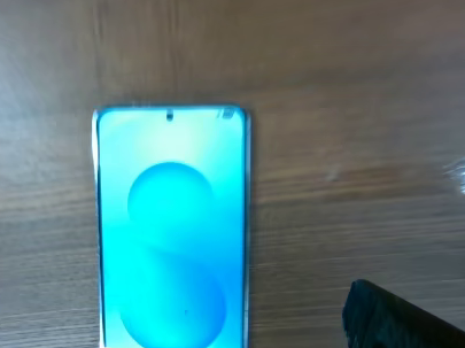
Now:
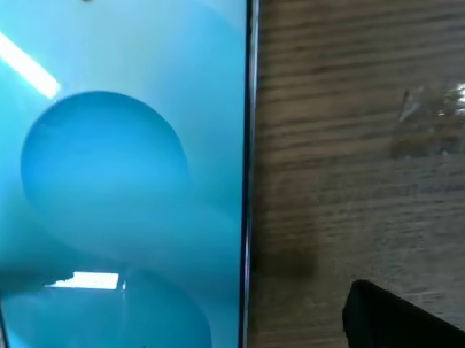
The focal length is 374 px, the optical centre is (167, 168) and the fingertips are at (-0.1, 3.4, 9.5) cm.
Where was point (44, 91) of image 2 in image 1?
[144, 161]
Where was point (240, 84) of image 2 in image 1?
[241, 162]
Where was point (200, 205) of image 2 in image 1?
[219, 224]
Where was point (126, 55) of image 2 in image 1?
[186, 146]
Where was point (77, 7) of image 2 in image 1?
[165, 123]
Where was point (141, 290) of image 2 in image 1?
[184, 274]
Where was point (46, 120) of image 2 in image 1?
[144, 175]
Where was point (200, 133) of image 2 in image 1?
[221, 185]
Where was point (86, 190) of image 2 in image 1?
[159, 213]
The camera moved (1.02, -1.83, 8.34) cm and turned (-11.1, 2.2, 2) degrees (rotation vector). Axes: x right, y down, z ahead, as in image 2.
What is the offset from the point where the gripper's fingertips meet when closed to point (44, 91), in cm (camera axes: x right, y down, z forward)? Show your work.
Same point in image 1: (144, 161)
Lens distortion: small
Corrected for the turn = (144, 161) rotated by (11.1, -2.2, -2) degrees = (127, 88)
Parallax in x = 127 - 44 = 83 px
Pixels from centre = 127 - 167 = -40 px
Depth = (focal length * move right - pixels from centre * move ahead) / parallax = (374 * 1.02 - (-40) * 8.34) / 83 = (381.48 - (-333.6)) / 83 = 715.08 / 83 = 8.6 cm
Right of the camera = (x - centre x) * depth / focal length = (44 - 167) * 8.6 / 374 = -2.8 cm
Down from the camera = (y - centre y) * depth / focal length = (91 - 168) * 8.6 / 374 = -1.8 cm
From the fingertips = (right, down, depth) - fingertips = (-2.8, -1.8, 8.6) - (-0.1, 3.4, 9.5) = (-2.7, -5.2, -0.9) cm
Is that point where the fingertips would close? no
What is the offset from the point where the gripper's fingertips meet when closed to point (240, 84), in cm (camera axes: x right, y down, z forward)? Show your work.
Same point in image 1: (241, 162)
Lens distortion: small
Corrected for the turn = (241, 162) rotated by (11.1, -2.2, -2) degrees = (226, 86)
Parallax in x = 226 - 240 = -14 px
Pixels from centre = 226 - 167 = 59 px
Depth = (focal length * move right - pixels from centre * move ahead) / parallax = (374 * 1.02 - 59 * 8.34) / (-14) = (381.48 - 492.06) / (-14) = -110.58 / (-14) = 7.9 cm
Right of the camera = (x - centre x) * depth / focal length = (240 - 167) * 7.9 / 374 = 1.5 cm
Down from the camera = (y - centre y) * depth / focal length = (84 - 168) * 7.9 / 374 = -1.8 cm
From the fingertips = (right, down, depth) - fingertips = (1.5, -1.8, 7.9) - (-0.1, 3.4, 9.5) = (1.6, -5.2, -1.6) cm
Is that point where the fingertips would close? no
